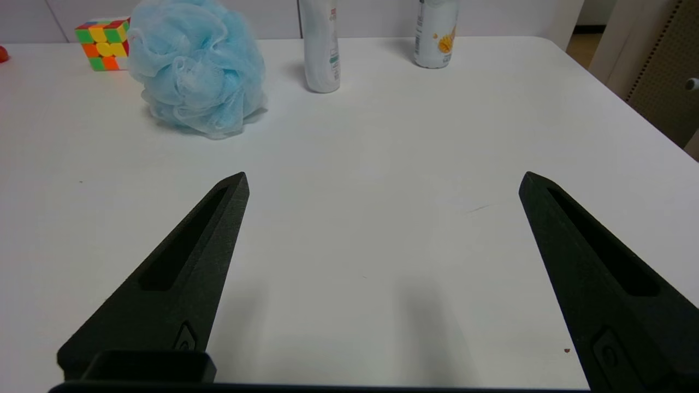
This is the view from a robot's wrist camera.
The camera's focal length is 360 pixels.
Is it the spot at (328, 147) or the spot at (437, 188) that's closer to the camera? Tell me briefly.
The closer one is the spot at (437, 188).
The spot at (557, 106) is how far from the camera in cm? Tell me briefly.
I'd estimate 39.3 cm.
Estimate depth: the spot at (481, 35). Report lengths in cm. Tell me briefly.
57.5 cm from the camera.
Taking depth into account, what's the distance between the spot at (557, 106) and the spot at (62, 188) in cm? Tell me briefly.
I'd say 49.7 cm.
